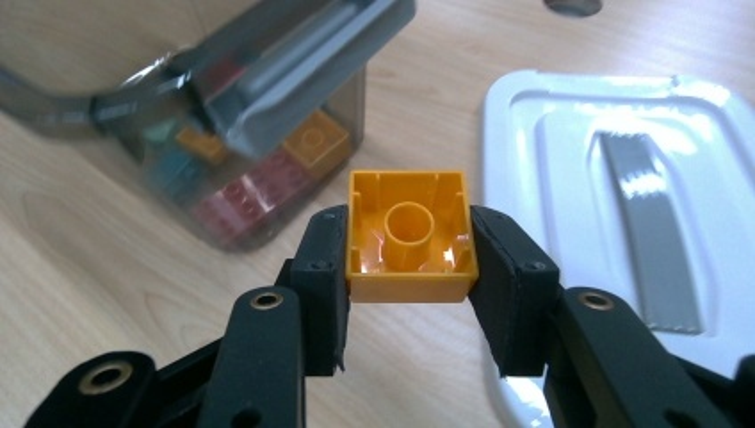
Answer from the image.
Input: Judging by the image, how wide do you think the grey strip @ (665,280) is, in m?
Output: 0.029 metres.
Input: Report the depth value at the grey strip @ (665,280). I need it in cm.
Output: 19.1 centimetres.
